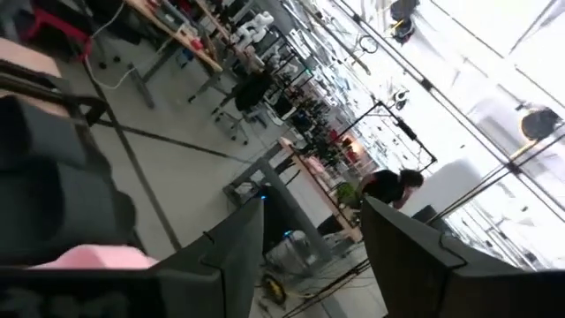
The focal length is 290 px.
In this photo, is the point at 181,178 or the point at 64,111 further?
the point at 181,178

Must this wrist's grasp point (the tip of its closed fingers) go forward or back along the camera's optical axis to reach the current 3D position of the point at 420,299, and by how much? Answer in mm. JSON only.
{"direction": "back", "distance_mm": 42}

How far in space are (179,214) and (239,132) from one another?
97.25 inches

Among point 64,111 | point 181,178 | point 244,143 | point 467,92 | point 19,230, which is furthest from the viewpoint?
point 244,143

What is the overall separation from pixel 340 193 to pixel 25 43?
109.73 inches

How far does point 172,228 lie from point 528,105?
366.6 cm

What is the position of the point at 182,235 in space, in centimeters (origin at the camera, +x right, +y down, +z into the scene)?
(-72.1, 52.8, 199.9)

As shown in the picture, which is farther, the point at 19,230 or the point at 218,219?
the point at 218,219

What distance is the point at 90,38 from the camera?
7.315 ft

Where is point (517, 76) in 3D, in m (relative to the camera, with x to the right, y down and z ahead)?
(2.392, -0.862, 2.883)

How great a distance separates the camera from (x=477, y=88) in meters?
3.244

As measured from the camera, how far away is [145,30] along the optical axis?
2762 millimetres

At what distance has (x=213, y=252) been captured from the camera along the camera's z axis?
6.4 cm

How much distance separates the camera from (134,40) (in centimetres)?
272.7

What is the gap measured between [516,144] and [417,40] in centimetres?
164.3

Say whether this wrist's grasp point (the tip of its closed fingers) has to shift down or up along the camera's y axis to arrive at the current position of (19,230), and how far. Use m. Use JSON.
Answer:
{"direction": "down", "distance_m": 0.045}

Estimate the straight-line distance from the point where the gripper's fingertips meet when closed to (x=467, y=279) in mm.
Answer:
62

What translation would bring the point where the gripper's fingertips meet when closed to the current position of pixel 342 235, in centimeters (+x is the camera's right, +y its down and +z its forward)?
(55.8, 72.2, 270.2)

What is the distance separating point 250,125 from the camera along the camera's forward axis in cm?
479.3

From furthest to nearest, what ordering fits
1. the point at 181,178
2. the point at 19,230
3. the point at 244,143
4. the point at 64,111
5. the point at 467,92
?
1. the point at 244,143
2. the point at 467,92
3. the point at 181,178
4. the point at 64,111
5. the point at 19,230

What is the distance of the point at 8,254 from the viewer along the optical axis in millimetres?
238

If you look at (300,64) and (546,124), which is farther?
(300,64)

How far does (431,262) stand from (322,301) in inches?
121.37

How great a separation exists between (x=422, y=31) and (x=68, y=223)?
13.010ft

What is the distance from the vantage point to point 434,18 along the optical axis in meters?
3.208

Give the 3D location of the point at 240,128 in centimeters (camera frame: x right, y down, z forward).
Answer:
(-69.6, -50.5, 450.8)

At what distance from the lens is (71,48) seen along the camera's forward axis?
7.384ft
